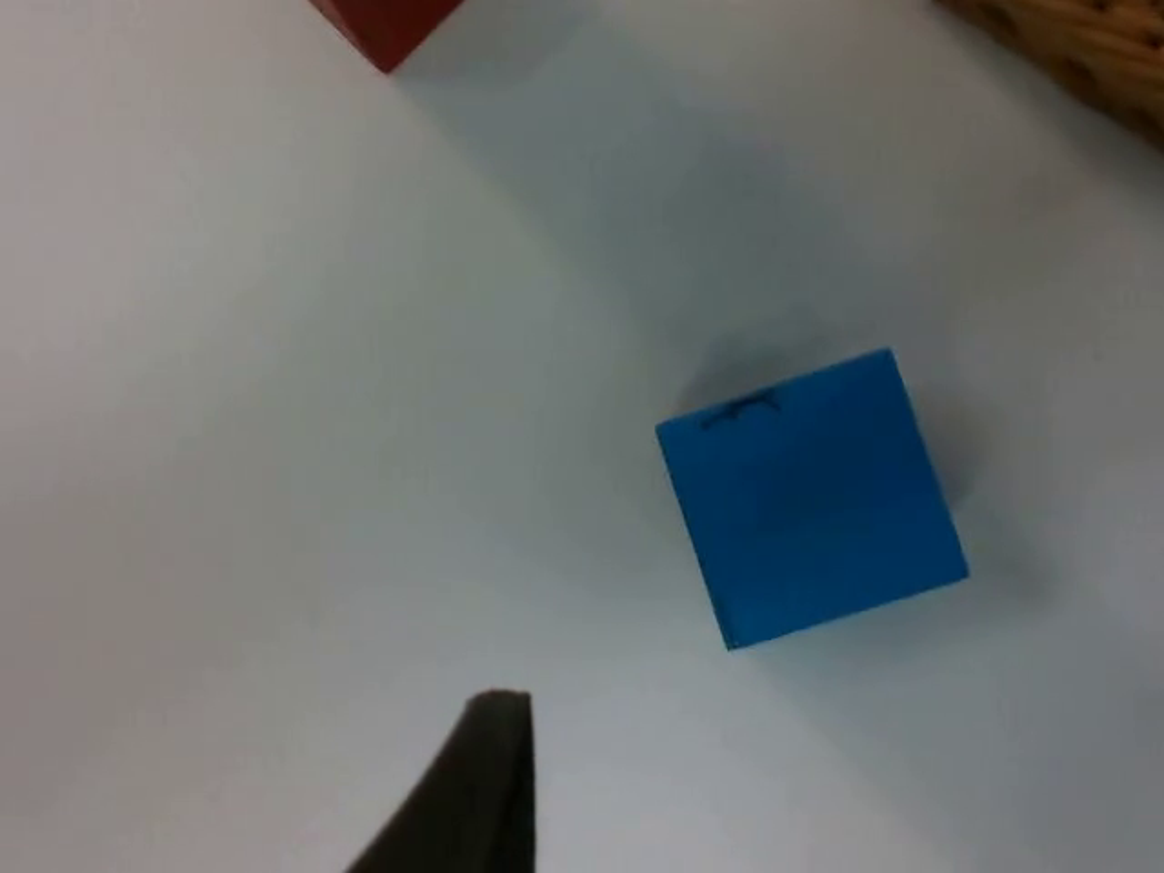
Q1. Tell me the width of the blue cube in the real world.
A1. Around 4.9 cm

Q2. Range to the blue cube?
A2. Around 21.8 cm

